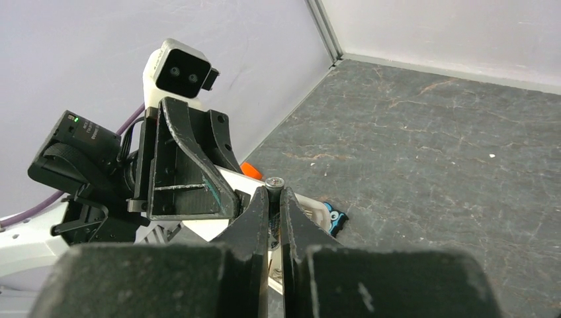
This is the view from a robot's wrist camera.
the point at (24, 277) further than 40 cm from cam yes
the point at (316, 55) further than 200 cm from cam no
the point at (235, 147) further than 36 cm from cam yes
